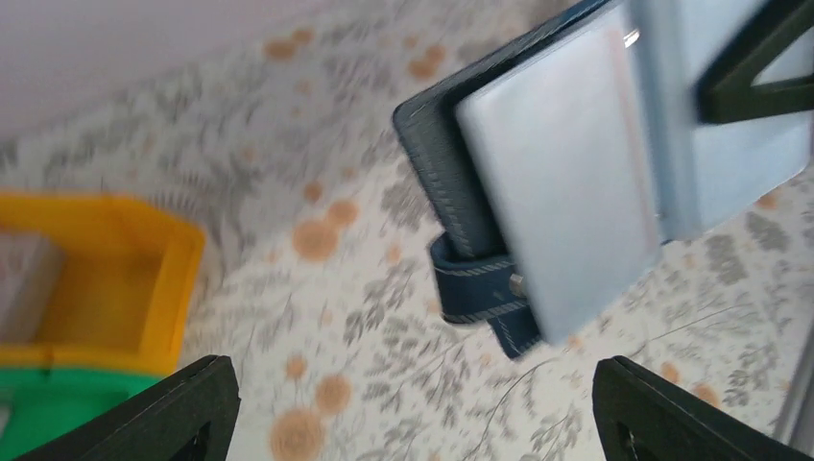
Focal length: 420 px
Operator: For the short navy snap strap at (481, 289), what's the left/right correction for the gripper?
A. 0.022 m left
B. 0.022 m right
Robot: B
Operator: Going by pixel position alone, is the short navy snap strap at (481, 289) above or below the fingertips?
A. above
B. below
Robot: A
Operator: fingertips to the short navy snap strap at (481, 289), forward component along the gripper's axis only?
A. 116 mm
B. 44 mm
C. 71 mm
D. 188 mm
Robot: B
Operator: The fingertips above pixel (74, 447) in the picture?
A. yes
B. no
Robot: A
